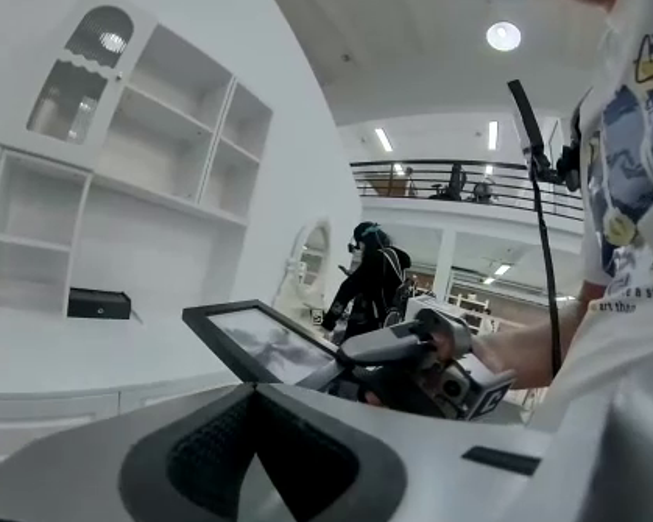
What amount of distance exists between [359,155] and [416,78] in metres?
2.16

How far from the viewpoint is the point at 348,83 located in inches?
185.16

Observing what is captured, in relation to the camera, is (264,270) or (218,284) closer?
(218,284)

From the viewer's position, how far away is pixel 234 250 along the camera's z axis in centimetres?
107.3

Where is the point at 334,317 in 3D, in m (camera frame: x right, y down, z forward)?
(0.057, 0.359, 1.520)

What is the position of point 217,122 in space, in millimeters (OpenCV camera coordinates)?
(-415, -584, 818)

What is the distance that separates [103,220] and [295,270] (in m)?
1.34

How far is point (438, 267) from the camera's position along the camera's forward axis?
13.955 feet

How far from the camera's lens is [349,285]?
62.34 inches

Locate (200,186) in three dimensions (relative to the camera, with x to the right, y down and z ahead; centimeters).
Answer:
(-47.2, -29.9, 79.6)

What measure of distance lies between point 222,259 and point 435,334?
3.501ft

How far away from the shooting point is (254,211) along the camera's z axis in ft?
3.55

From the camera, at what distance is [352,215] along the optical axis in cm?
270.0

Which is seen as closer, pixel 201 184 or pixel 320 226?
pixel 201 184

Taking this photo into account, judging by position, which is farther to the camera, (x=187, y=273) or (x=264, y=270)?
(x=264, y=270)

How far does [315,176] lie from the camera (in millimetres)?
1927

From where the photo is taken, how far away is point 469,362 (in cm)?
21.4

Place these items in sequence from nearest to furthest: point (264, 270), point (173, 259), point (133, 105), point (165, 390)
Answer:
point (165, 390) < point (133, 105) < point (173, 259) < point (264, 270)

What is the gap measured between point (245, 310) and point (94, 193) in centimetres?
89.5

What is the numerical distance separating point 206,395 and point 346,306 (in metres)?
1.51

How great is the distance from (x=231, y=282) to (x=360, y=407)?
42.47 inches

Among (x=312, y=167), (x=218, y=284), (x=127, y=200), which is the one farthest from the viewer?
(x=312, y=167)

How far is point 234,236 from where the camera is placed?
1.08 metres
